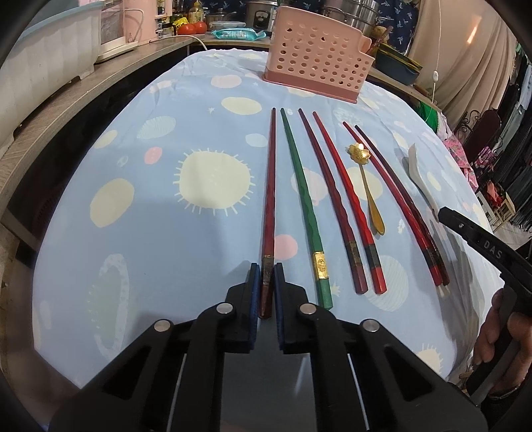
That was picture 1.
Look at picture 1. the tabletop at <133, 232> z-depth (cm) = 12.3
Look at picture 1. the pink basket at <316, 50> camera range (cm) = 24.0
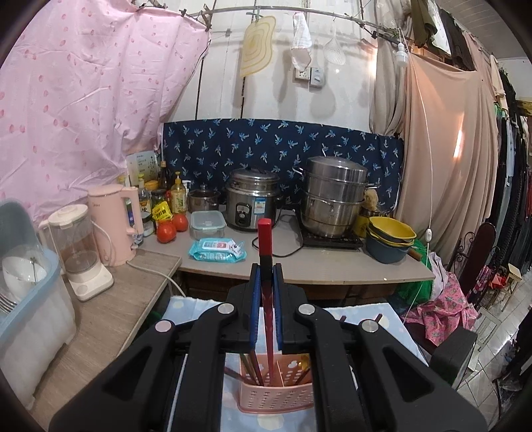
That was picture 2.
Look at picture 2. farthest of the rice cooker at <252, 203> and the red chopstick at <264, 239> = rice cooker
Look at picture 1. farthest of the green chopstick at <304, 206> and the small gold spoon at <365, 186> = small gold spoon
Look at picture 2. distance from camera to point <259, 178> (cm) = 86.2
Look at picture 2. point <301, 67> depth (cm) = 80.4
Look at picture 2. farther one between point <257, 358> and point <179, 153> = point <179, 153>
